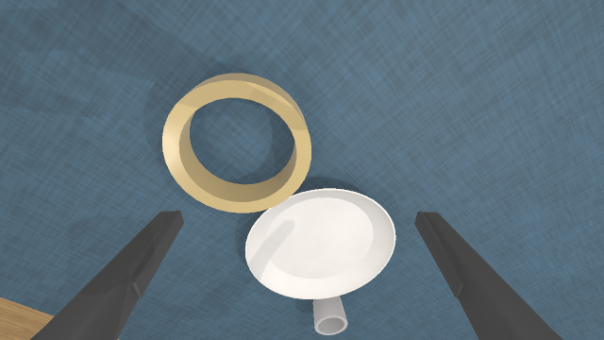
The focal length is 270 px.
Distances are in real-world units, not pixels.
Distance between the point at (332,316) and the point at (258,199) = 15.8 centimetres
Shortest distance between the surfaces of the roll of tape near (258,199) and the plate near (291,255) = 0.4 centimetres
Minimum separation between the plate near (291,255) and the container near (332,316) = 1.0 centimetres
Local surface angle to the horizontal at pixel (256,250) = 36 deg
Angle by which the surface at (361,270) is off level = 35 deg
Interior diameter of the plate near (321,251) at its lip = 13.2 centimetres
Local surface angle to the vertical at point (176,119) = 90 deg
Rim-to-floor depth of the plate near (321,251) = 1.2 centimetres
